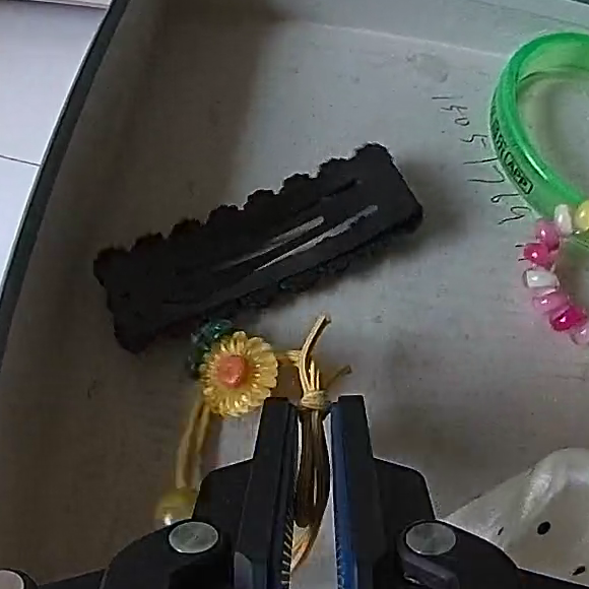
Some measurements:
Query: the depth at the black hair clip near [255, 254]?
A. 11 inches
B. 6 inches
C. 3 inches
D. 20 inches
Result: B. 6 inches
Query: For a two-finger grasp, how wide is the black hair clip near [255, 254]? Round it.
Result: 1 inch
Query: how long is the thing, the black hair clip near [255, 254]
A. 3 inches
B. 4 inches
Result: A. 3 inches
